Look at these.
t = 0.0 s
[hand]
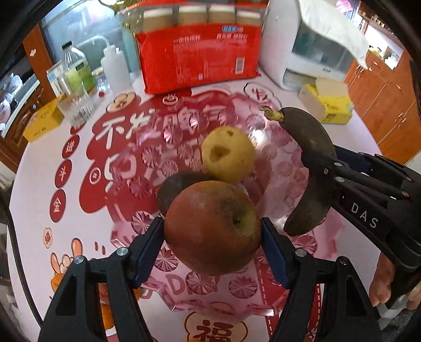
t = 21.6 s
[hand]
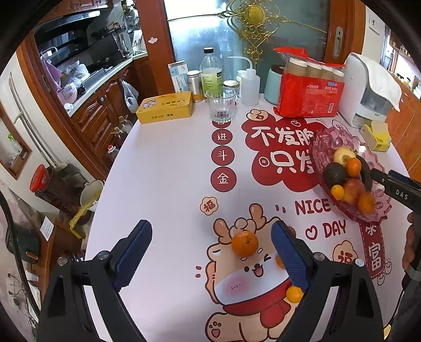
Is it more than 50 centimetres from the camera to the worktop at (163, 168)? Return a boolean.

false

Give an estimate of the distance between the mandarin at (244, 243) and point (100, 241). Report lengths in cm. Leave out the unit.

30.6

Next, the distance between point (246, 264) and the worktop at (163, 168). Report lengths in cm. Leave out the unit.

27.9

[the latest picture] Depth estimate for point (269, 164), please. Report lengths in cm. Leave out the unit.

36.1

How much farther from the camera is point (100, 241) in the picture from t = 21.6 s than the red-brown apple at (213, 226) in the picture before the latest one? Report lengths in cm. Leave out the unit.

19.8

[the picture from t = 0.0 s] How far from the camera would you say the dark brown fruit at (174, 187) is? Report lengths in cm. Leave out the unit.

15.6

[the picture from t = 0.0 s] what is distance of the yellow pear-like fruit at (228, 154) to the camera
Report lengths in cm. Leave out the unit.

18.3

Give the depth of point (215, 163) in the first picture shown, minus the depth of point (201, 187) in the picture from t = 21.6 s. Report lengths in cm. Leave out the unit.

-15.1

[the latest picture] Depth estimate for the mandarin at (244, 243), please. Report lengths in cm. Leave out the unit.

23.5

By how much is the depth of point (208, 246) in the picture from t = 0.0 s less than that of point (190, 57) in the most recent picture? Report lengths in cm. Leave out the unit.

39.5

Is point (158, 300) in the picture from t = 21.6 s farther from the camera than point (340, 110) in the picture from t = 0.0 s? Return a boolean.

false

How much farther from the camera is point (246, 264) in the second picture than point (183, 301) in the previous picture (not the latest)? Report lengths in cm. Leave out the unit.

14.0

